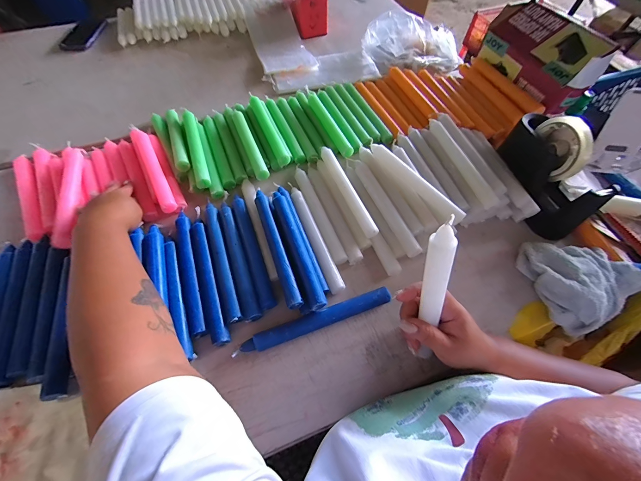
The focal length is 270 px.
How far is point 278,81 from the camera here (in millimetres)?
655

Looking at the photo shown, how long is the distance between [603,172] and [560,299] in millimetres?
258

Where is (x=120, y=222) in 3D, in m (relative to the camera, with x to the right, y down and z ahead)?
(-0.262, -0.024, 0.358)

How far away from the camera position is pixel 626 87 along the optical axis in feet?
2.228

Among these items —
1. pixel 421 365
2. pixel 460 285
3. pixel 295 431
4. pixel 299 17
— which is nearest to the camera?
pixel 295 431

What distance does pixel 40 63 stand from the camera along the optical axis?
703mm

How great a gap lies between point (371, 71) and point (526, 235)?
1.705ft

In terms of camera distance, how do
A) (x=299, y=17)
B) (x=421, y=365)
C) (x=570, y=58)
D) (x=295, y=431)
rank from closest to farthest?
(x=295, y=431) < (x=421, y=365) < (x=570, y=58) < (x=299, y=17)

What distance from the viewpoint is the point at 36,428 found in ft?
1.006

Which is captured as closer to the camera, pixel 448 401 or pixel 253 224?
pixel 448 401

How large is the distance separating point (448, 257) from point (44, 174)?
26.13 inches

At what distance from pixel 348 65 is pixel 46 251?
2.398 ft

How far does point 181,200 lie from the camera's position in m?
0.457

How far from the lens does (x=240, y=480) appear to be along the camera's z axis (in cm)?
17.4

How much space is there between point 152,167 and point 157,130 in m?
0.134

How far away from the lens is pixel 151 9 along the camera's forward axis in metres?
0.784

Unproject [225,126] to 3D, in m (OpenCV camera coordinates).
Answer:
(-0.194, -0.232, 0.558)

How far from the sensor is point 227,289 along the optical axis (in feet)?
1.242

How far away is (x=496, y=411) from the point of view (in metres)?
0.240

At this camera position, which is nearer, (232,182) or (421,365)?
(421,365)

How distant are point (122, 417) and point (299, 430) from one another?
0.641 feet

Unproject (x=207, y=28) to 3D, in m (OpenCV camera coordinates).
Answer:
(-0.319, -0.599, 0.772)

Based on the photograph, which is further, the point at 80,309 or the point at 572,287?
the point at 572,287
